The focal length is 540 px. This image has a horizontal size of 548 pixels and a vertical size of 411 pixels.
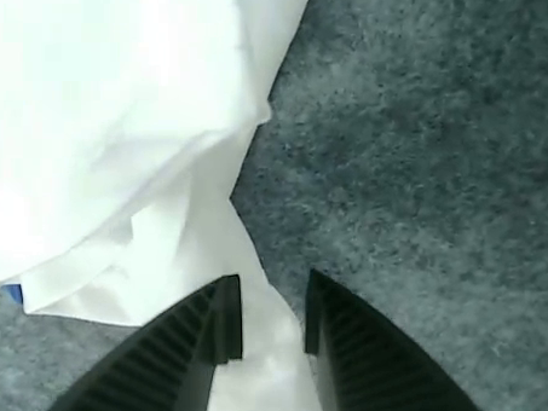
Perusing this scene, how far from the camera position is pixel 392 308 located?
17.2 cm

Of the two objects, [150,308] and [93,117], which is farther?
[150,308]

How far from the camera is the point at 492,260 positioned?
0.546 feet

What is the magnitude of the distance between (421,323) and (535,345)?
38 millimetres

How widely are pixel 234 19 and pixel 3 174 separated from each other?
5.4 centimetres

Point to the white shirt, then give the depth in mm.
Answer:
(94, 88), 92 mm

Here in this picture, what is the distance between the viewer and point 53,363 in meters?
0.18

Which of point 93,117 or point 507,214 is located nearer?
point 93,117

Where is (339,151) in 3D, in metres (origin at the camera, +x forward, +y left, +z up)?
(0.154, -0.018, 0.015)

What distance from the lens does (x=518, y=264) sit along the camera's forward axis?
0.17 meters

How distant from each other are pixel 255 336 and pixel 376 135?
0.215 ft

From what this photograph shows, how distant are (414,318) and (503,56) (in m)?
0.08

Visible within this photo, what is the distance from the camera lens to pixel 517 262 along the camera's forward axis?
0.547 feet

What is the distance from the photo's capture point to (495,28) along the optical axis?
5.60 inches

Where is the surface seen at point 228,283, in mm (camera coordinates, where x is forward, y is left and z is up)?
(129, 11, -18)

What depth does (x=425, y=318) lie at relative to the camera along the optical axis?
0.17 meters

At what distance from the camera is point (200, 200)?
14.3cm

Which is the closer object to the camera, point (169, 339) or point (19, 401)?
point (169, 339)
